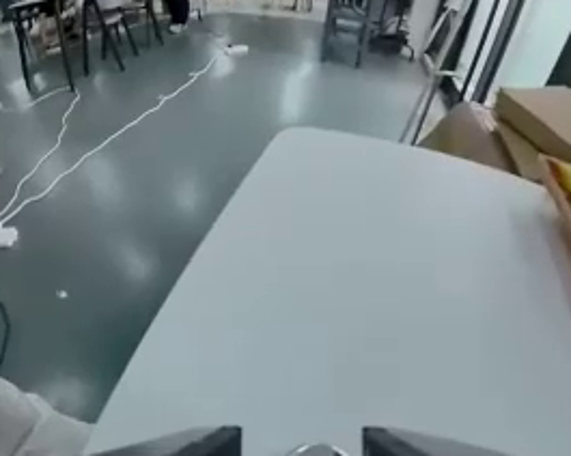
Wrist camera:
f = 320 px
(1) Who is nearer to the camera, the spot at pixel (138, 11) or the spot at pixel (37, 229)?
Solution: The spot at pixel (37, 229)
(2) Determine the distance from the spot at pixel (171, 390) to the spot at pixel (37, 229).
Solution: About 4.9 ft
(3) Can you see whether the spot at pixel (505, 84) or the spot at pixel (37, 287) is farther from the camera?
Solution: The spot at pixel (505, 84)
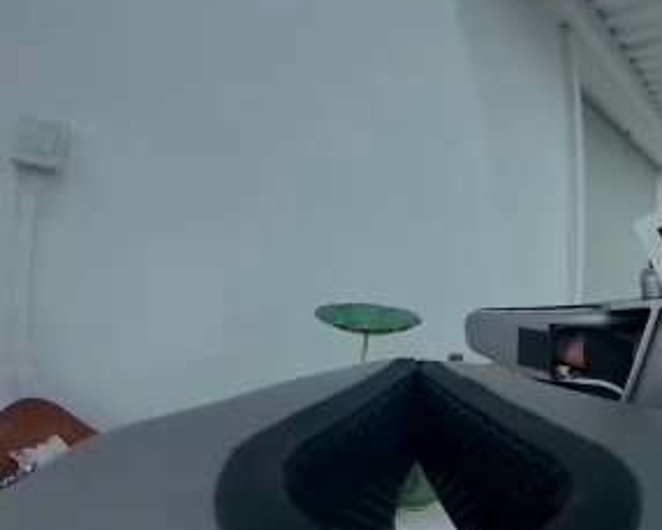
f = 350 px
(4) Who is nearer to the camera, the spot at pixel (299, 260) or the spot at pixel (519, 40)?
Solution: The spot at pixel (299, 260)
(5) Determine the distance from the spot at pixel (299, 260) to the spot at pixel (227, 82).
Solution: About 1.3 ft
(6) Can you see whether the spot at pixel (227, 82) or the spot at pixel (126, 56) is farther from the camera?
Solution: The spot at pixel (227, 82)
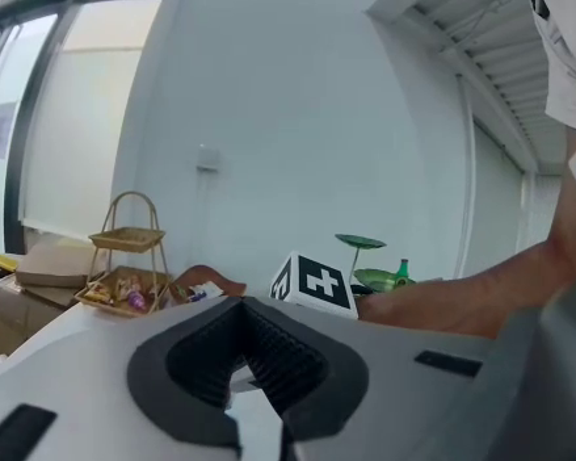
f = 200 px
(7) Determine the distance from the spot at pixel (291, 137) to the spot at pixel (307, 221).
Solution: About 1.2 ft
(8) Can you see whether the spot at pixel (207, 244) or the spot at pixel (392, 267) is farther from the camera?
Solution: The spot at pixel (392, 267)
